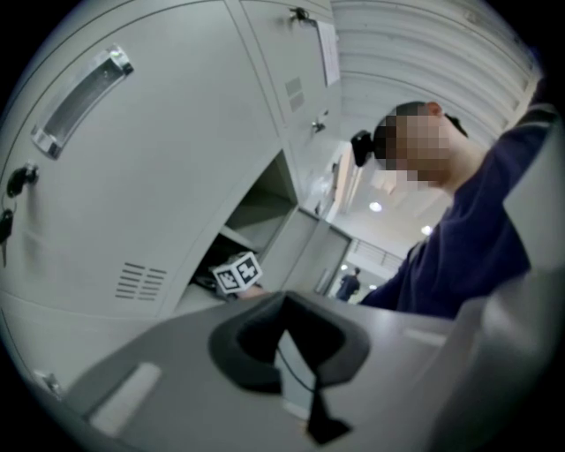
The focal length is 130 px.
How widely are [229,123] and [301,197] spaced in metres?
0.36

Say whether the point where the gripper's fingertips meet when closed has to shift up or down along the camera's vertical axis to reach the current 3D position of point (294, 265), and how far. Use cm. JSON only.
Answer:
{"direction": "down", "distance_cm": 8.2}

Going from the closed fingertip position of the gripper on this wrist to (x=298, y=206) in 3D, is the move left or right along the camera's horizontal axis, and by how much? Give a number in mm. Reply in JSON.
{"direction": "right", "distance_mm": 47}

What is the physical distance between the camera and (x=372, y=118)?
42.06 inches

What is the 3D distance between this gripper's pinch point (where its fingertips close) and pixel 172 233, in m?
0.17

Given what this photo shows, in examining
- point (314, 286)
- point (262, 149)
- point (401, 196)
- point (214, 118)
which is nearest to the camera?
point (214, 118)

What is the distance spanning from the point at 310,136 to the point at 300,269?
425 millimetres

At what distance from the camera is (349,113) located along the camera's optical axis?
46.14 inches

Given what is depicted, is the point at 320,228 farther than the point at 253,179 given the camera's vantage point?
Yes

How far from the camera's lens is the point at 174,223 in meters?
0.15

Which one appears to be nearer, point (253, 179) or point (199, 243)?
point (199, 243)

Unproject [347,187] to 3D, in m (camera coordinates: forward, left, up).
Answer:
(4.995, -2.578, 1.553)

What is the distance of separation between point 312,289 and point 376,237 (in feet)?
19.96

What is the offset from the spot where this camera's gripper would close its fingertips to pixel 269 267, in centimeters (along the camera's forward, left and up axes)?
(33.4, 5.6, -8.9)

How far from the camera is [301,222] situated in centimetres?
48.1

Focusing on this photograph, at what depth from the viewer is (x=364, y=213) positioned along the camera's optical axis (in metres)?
5.47

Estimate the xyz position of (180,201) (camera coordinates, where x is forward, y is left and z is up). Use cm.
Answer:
(14.5, 13.3, 3.1)

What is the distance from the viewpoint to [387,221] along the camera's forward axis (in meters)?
4.98

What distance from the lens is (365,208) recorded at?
5.39 m

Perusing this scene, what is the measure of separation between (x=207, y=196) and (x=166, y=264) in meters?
0.12

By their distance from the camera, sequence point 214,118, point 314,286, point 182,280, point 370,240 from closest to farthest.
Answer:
1. point 214,118
2. point 182,280
3. point 314,286
4. point 370,240

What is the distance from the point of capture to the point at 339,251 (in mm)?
464

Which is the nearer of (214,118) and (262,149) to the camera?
(214,118)

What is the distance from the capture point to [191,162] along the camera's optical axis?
0.14 meters

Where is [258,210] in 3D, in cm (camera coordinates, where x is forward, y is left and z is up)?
(57.6, 11.2, 6.7)

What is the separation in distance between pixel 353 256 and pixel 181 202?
20.762 feet
